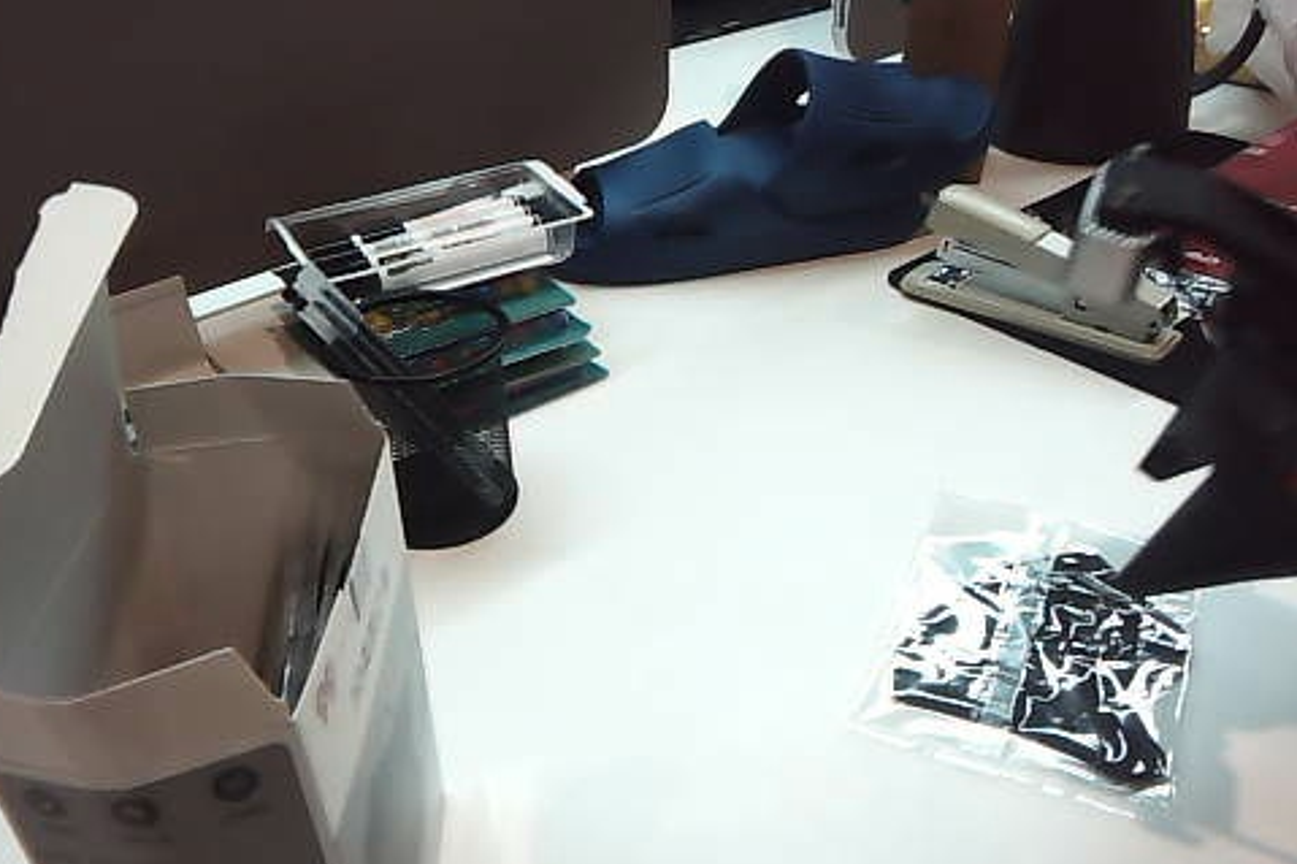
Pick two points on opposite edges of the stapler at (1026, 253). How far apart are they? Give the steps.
Actual size ≈ 14.0 cm
Endpoints: (929, 226), (1171, 294)
Size in the image = √((1171 − 929)² + (294 − 226)²) = 251 px
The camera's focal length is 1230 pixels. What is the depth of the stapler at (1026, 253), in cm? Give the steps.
Distance from the camera = focal length × actual size / size in the image = 1230 × 14.0 / 251 = 68.6 cm
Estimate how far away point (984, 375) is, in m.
0.699
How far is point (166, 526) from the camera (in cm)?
39.4
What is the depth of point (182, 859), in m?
0.299
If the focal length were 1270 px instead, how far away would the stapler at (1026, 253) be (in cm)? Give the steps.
Distance from the camera = focal length × actual size / size in the image = 1270 × 14.0 / 251 = 70.8 cm
